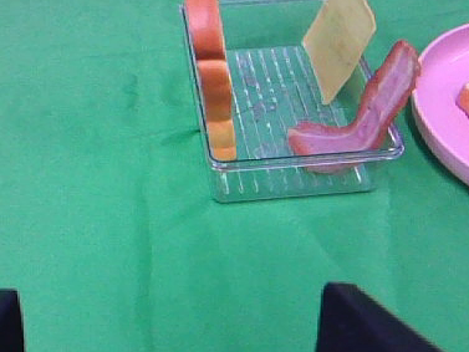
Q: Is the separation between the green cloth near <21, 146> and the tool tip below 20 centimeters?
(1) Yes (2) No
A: (2) No
